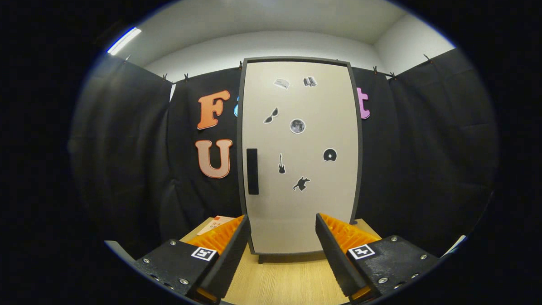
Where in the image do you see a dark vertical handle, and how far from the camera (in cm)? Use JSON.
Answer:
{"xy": [252, 171], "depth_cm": 42.2}

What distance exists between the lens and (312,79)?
433 millimetres

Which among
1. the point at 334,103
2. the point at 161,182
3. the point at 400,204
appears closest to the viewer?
the point at 334,103

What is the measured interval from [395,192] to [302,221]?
96.2 centimetres

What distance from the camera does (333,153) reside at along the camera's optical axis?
0.423m

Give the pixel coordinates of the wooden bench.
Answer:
[284,281]

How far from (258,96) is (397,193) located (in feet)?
4.048

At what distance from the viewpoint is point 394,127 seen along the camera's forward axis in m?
0.825

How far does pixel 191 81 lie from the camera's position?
120.0 cm

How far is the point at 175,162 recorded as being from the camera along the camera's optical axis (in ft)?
3.936

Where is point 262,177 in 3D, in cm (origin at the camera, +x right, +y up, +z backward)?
(-2.7, -8.7, -44.0)

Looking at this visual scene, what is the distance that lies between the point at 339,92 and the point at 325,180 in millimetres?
338

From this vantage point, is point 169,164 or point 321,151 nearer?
point 321,151

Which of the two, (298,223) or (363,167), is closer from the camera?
(298,223)

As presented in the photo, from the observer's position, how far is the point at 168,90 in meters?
1.198

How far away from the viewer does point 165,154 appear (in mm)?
1189

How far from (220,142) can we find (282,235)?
908mm

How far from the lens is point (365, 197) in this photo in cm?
91.6

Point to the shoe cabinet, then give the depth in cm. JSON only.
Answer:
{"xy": [300, 157], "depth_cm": 43.2}

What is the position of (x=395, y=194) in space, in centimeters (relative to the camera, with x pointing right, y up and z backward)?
(97.5, -37.6, -81.4)
